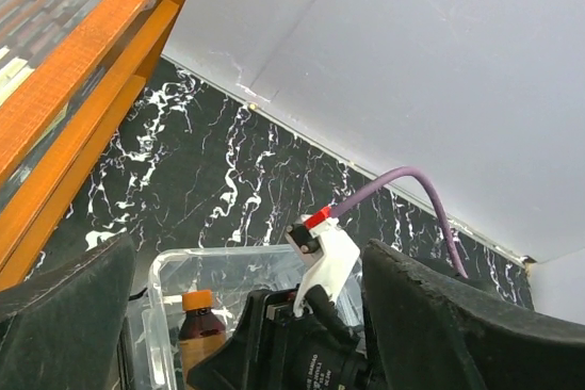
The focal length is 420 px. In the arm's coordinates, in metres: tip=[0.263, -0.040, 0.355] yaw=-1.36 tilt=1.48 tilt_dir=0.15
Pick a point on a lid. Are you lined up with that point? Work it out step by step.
Lid: pixel (198, 299)
Spot straight below the gripper: (74, 389)
Offset right in the image ≈ 0.076 m
Offset up in the image ≈ 0.068 m
Image right, in the arm's axes = (cos(yaw), sin(yaw)) = (cos(-1.36), sin(-1.36)) = (0.209, -0.978)
Image up, in the arm's axes = (-sin(yaw), cos(yaw)) = (0.978, 0.209)
Move = offset right × image right + offset up × image up = 0.076 × (0.209, -0.978) + 0.068 × (0.978, 0.209) = (0.082, -0.060) m
Goal = tip + move = (0.263, -0.040) + (0.082, -0.060) = (0.345, -0.100) m
Distance to move = √(0.082² + (-0.060)²) = 0.102 m
Lined up (within 0.02 m)? 0.102 ≥ 0.02, so no
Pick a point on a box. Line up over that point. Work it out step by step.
Box: pixel (231, 271)
Spot straight below the gripper: (74, 389)
Offset right in the image ≈ 0.131 m
Offset up in the image ≈ 0.125 m
Image right, in the arm's axes = (cos(yaw), sin(yaw)) = (cos(-1.36), sin(-1.36)) = (0.209, -0.978)
Image up, in the arm's axes = (-sin(yaw), cos(yaw)) = (0.978, 0.209)
Move = offset right × image right + offset up × image up = 0.131 × (0.209, -0.978) + 0.125 × (0.978, 0.209) = (0.150, -0.102) m
Goal = tip + move = (0.263, -0.040) + (0.150, -0.102) = (0.413, -0.142) m
Distance to move = √(0.150² + (-0.102)²) = 0.181 m
Lined up to begin with (within 0.02 m)? 0.181 ≥ 0.02, so no
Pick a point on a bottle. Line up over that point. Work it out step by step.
Bottle: pixel (202, 331)
Spot straight below the gripper: (74, 389)
Offset right in the image ≈ 0.081 m
Offset up in the image ≈ 0.039 m
Image right, in the arm's axes = (cos(yaw), sin(yaw)) = (cos(-1.36), sin(-1.36)) = (0.209, -0.978)
Image up, in the arm's axes = (-sin(yaw), cos(yaw)) = (0.978, 0.209)
Move = offset right × image right + offset up × image up = 0.081 × (0.209, -0.978) + 0.039 × (0.978, 0.209) = (0.055, -0.071) m
Goal = tip + move = (0.263, -0.040) + (0.055, -0.071) = (0.318, -0.111) m
Distance to move = √(0.055² + (-0.071)²) = 0.090 m
Lined up to begin with (within 0.02 m)? 0.090 ≥ 0.02, so no
